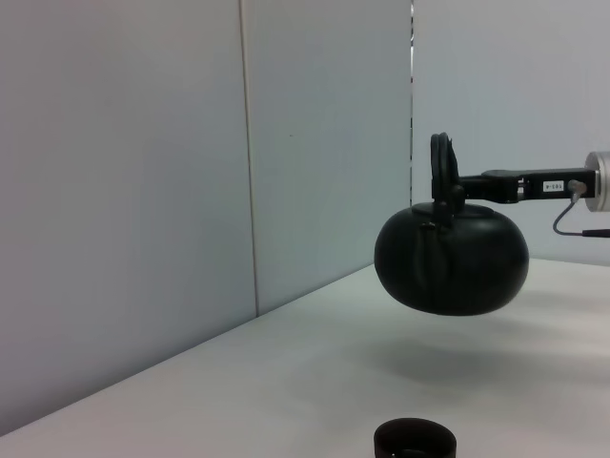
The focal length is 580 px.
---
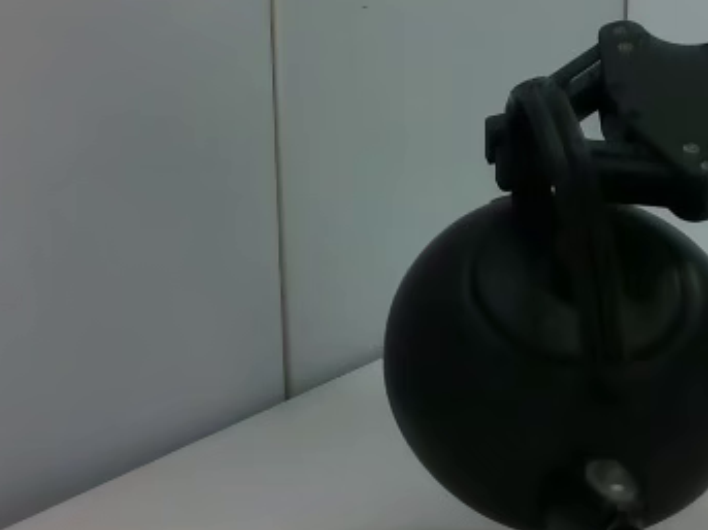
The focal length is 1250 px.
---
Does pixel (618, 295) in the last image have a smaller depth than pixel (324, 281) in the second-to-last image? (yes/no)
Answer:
Yes
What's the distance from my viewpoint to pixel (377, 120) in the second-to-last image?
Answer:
34.7 in
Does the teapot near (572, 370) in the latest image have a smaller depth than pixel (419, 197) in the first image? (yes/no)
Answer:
Yes
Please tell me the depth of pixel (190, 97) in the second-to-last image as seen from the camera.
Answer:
22.7 in
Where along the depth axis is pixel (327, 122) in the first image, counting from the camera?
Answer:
30.4 in
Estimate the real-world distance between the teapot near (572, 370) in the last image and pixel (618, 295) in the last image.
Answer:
1.1 in
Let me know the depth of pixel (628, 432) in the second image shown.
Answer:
15.2 in
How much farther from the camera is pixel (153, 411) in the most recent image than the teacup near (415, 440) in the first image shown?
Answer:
9.0 in
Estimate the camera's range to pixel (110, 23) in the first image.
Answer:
19.7 in
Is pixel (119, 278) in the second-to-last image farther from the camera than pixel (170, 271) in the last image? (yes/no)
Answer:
No
